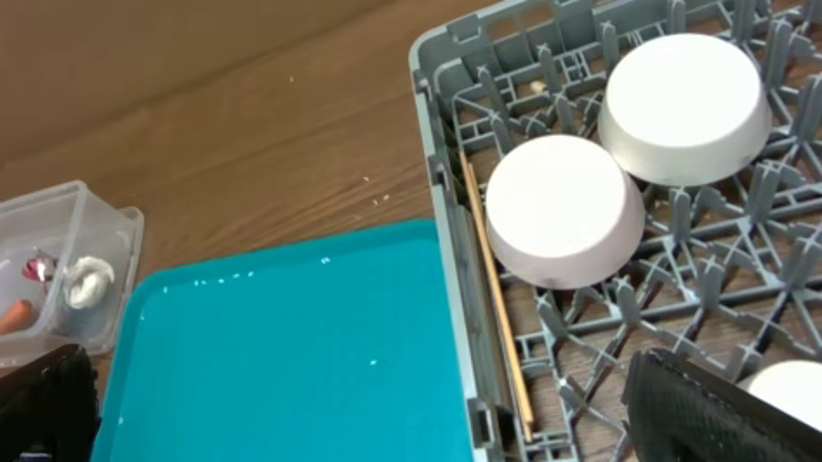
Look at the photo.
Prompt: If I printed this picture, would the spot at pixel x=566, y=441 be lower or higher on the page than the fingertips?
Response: lower

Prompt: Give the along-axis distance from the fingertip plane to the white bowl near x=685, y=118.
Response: 11.8 in

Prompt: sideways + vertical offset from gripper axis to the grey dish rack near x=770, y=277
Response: right by 11.1 in, down by 6.2 in

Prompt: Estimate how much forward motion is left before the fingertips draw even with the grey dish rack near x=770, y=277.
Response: 9.9 in

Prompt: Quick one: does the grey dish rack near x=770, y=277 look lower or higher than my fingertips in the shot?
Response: higher

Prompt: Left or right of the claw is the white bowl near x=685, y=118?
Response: right

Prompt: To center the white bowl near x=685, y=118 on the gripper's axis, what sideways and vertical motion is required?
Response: right by 8.8 in, down by 2.3 in

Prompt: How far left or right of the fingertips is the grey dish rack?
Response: right by 11.1 in

